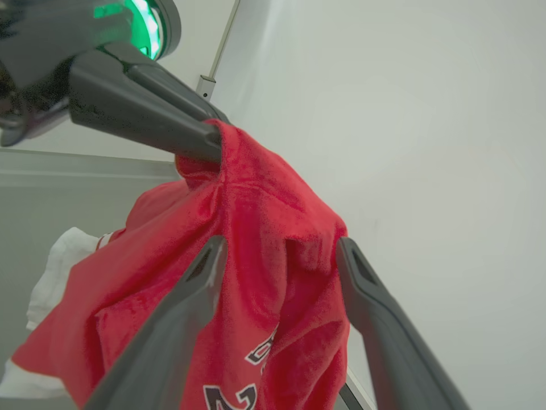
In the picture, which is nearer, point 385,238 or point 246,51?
point 385,238

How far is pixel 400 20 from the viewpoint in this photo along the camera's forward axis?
43.9cm

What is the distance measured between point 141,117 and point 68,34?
0.030m

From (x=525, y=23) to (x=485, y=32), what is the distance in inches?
1.74

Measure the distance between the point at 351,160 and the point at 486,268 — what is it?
0.269 meters

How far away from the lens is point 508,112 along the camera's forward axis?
0.337 m

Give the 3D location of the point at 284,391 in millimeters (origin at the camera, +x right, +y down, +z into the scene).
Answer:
(5, 81, 114)

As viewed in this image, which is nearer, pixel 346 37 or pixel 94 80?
pixel 94 80

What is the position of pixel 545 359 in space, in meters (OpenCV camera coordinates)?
(0.345, 0.194, 0.301)

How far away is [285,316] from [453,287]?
37.9cm

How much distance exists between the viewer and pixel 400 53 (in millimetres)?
440

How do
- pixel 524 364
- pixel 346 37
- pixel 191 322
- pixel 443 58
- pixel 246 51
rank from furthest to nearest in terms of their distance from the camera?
pixel 246 51 > pixel 346 37 > pixel 443 58 > pixel 524 364 > pixel 191 322

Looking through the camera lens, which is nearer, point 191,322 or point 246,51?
point 191,322

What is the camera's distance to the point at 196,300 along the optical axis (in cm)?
7.7

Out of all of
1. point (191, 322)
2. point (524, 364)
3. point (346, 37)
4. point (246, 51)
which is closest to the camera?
point (191, 322)

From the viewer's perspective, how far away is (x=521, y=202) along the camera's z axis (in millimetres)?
327

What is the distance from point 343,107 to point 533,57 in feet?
0.890

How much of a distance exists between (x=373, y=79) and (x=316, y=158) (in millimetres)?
168

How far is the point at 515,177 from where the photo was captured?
332 millimetres

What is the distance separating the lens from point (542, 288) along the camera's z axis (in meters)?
0.309

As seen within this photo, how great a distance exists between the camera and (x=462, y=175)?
0.375 meters

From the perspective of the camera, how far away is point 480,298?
0.356 m

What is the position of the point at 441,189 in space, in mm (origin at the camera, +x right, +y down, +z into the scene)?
(247, -24, 394)
